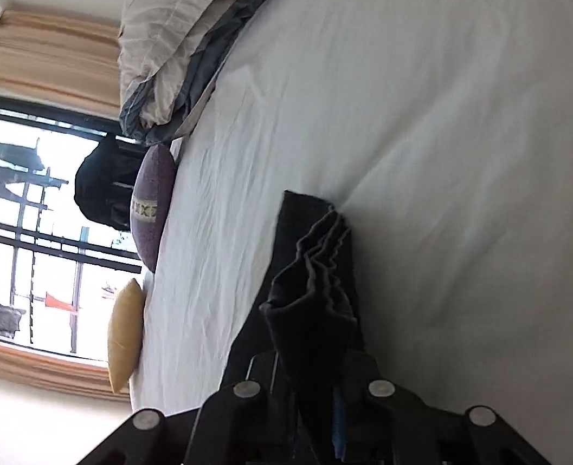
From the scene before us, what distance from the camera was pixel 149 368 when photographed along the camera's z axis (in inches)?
33.24

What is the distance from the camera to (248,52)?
638 mm

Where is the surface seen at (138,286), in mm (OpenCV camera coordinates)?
(-545, 195, 1140)

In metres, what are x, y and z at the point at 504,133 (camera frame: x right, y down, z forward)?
(0.104, -0.048, 0.132)

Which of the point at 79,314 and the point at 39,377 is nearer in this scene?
the point at 39,377

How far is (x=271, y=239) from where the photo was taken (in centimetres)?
32.7

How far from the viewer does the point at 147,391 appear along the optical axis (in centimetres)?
82.0

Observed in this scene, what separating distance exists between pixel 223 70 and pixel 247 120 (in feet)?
1.427

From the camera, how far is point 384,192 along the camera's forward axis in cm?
19.8

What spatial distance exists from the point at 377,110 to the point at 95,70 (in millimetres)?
2612

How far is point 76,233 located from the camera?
257.1 cm

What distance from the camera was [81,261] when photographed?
233.0 centimetres

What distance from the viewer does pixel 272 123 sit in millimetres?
396

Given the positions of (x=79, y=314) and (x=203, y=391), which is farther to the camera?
(x=79, y=314)

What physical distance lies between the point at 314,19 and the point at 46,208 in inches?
123.53

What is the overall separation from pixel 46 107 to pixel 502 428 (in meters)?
3.020

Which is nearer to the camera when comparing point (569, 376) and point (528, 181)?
point (569, 376)
